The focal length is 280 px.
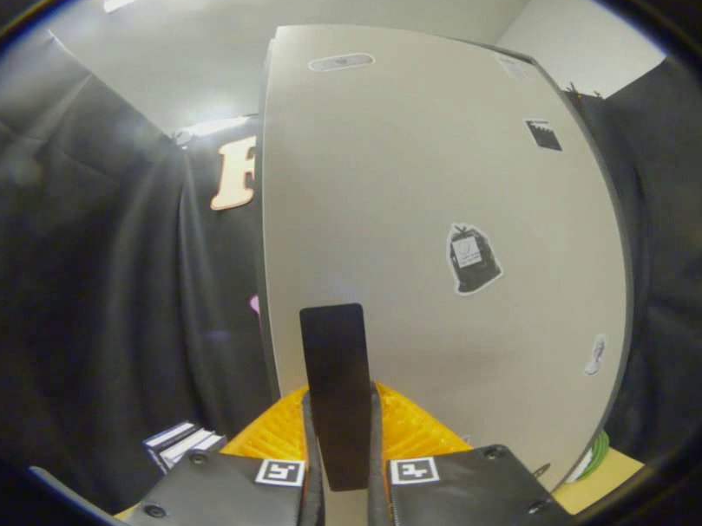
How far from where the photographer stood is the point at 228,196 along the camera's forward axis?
75.2 centimetres

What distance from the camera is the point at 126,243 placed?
55.9cm

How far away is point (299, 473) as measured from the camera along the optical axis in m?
0.057

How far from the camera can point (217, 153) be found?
0.812 m

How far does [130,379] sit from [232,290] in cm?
41.5

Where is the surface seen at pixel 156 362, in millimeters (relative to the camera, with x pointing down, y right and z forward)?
(316, -543, 611)

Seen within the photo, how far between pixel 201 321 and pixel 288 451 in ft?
2.631

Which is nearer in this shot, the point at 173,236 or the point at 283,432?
the point at 283,432

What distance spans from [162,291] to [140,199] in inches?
12.24

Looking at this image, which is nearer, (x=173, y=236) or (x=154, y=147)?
(x=154, y=147)

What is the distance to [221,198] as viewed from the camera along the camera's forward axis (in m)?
0.756

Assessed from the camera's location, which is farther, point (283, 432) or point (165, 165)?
point (165, 165)

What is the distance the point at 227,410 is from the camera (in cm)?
72.4

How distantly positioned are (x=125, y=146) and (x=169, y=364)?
0.712 m

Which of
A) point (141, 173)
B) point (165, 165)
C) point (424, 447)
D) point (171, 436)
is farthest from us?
point (165, 165)

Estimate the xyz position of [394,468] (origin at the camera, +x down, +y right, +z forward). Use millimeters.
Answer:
(67, 13, 60)

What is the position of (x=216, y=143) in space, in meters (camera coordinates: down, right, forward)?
(-0.478, -0.463, 0.824)

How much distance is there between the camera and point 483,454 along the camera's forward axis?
0.197ft

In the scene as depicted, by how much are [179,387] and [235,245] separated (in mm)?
537

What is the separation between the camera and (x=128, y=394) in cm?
46.7

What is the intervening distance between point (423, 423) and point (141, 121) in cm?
93.0

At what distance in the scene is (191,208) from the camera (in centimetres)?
78.6

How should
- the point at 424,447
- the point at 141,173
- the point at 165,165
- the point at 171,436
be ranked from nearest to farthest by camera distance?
the point at 424,447 → the point at 171,436 → the point at 141,173 → the point at 165,165
